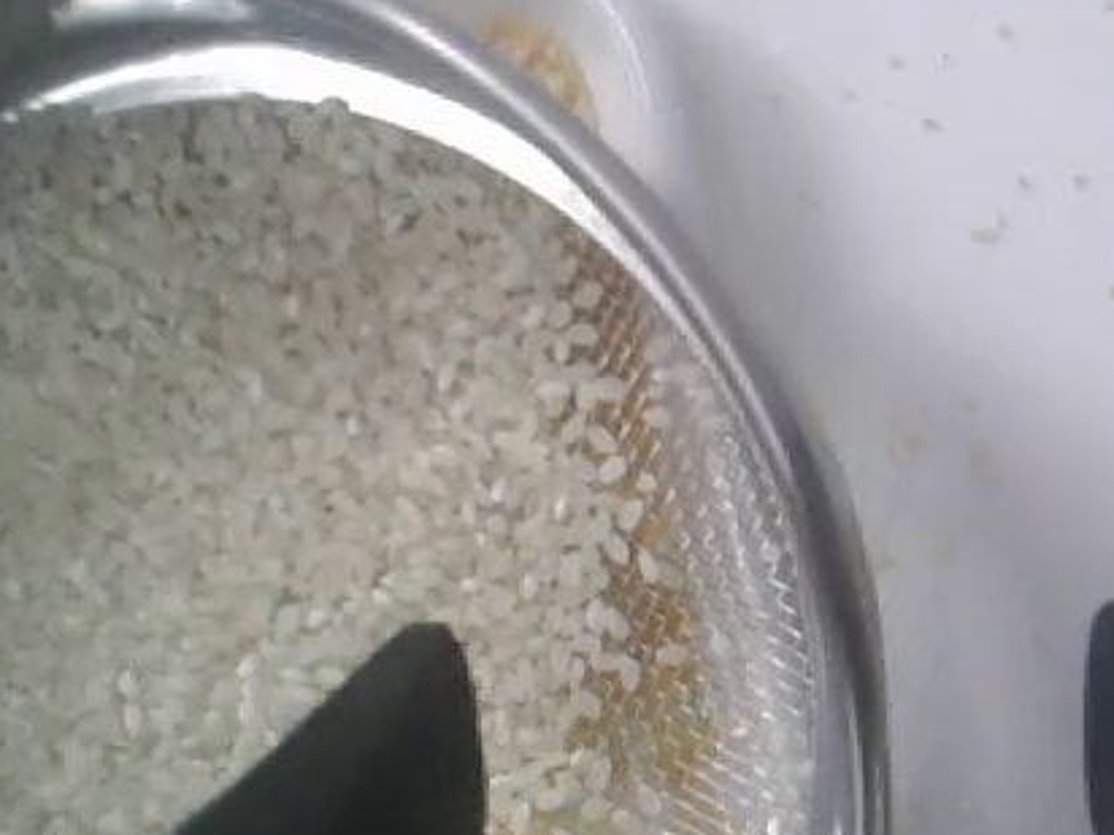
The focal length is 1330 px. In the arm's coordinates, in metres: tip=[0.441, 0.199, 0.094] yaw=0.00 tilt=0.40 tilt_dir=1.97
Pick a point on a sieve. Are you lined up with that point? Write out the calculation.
Sieve: at (758, 498)
Spot straight below the gripper: (801, 689)
Gap right in the picture ~ -0.006 m
Gap up in the picture ~ 0.023 m
Picture right, in the arm's axes = (cos(yaw), sin(yaw)) = (cos(0.00), sin(0.00)) = (1.000, 0.000)
Picture up, in the arm's axes = (-sin(yaw), cos(yaw)) = (0.000, 1.000)
Move = gap right * picture right + gap up * picture up = -0.006 * (1.000, 0.000) + 0.023 * (0.000, 1.000) = (-0.006, 0.023) m
Goal = tip + move = (0.441, 0.199) + (-0.006, 0.023) = (0.435, 0.222) m
Distance to move = sqrt((-0.006)**2 + 0.023**2) = 0.024 m
Lined up (within 0.02 m)? 0.024 >= 0.02, so no
